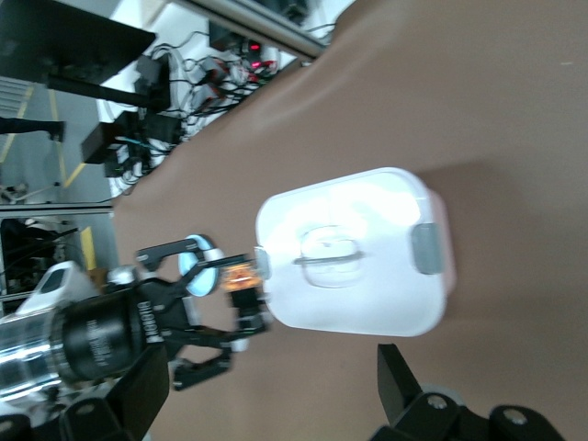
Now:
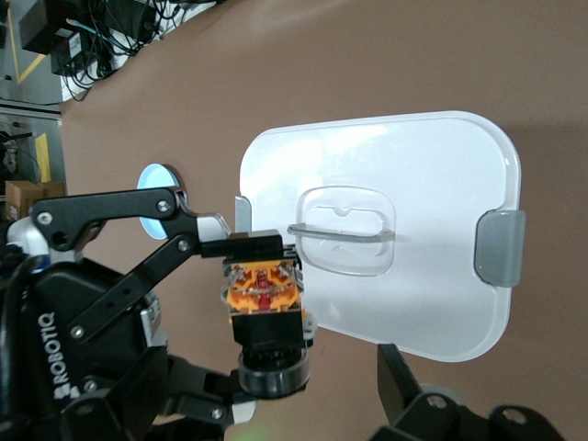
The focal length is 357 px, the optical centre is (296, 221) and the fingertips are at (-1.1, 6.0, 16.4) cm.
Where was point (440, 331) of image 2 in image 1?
[401, 314]
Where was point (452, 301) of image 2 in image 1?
[404, 291]
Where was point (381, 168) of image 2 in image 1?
[347, 210]
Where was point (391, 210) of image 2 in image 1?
[358, 237]
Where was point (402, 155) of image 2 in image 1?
[358, 200]
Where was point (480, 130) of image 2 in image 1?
[398, 178]
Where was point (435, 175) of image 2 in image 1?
[379, 210]
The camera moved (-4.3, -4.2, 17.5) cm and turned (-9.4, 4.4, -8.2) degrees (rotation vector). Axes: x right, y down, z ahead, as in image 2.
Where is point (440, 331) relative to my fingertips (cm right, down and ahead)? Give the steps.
Same point in image 1: (401, 314)
Lens distortion: small
Corrected for the turn = (401, 314) rotated by (9.4, -4.4, 8.2) degrees = (360, 264)
Disparity in x = 360 − 440 = -80 px
Pixels from centre = 360 − 296 = 64 px
Depth = (focal length × move right − pixels from centre × move ahead) ÷ disparity = (357 × (-4.3) − 64 × 17.5) ÷ (-80) = (-1535.1 − 1120) ÷ (-80) = -2655.1 ÷ (-80) = 33.2 cm
Right of the camera = (x − centre x) × depth ÷ focal length = (440 − 296) × 33.2 ÷ 357 = 13.4 cm
Down from the camera = (y − centre y) × depth ÷ focal length = (331 − 221) × 33.2 ÷ 357 = 10.2 cm
From the fingertips = (right, down, depth) − fingertips = (13.4, 10.2, 33.2) − (-1.1, 6.0, 16.4) = (14.5, 4.2, 16.8) cm
Between the fingers? no
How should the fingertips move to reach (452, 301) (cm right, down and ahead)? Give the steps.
Same point in image 1: (404, 291)
Lens distortion: small
Corrected for the turn = (404, 291) rotated by (9.4, -4.4, 8.2) degrees = (366, 243)
Disparity in x = 366 − 452 = -86 px
Pixels from centre = 366 − 296 = 70 px
Depth = (focal length × move right − pixels from centre × move ahead) ÷ disparity = (357 × (-4.3) − 70 × 17.5) ÷ (-86) = (-1535.1 − 1225) ÷ (-86) = -2760.1 ÷ (-86) = 32.1 cm
Right of the camera ≈ 14.2 cm
Down from the camera ≈ 7.2 cm
From the fingertips = (right, down, depth) − fingertips = (14.2, 7.2, 32.1) − (-1.1, 6.0, 16.4) = (15.3, 1.2, 15.7) cm
Between the fingers? no
